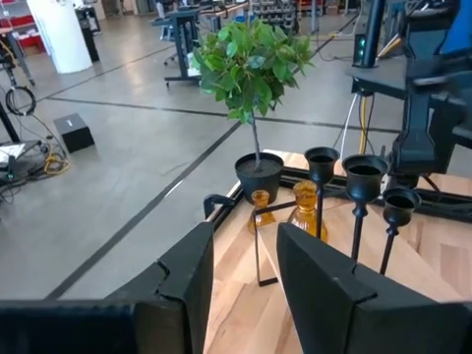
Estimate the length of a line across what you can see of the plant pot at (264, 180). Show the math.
Real size: about 10.2 cm
Edges: (237, 176), (280, 178)
Size in the image = sqrt((280 - 237)^2 + (178 - 176)^2) = 43 px
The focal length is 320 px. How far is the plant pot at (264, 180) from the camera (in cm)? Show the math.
Distance = focal length * real size / size in the image = 320 * 10.2 / 43 = 75.9 cm
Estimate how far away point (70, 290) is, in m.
1.76
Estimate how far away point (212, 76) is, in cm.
59.2
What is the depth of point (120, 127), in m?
3.64
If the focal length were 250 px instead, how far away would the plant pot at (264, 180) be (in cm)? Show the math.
Distance = focal length * real size / size in the image = 250 * 10.2 / 43 = 59.3 cm
